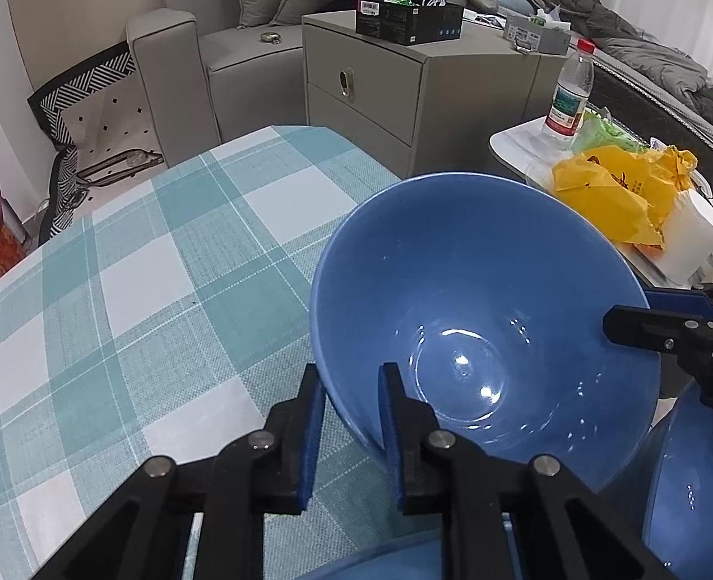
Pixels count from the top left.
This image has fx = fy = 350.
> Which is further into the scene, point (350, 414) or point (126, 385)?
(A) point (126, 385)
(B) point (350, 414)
(A) point (126, 385)
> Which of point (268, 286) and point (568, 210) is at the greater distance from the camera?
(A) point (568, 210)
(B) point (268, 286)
(B) point (268, 286)
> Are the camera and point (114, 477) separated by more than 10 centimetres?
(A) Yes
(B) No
(A) Yes
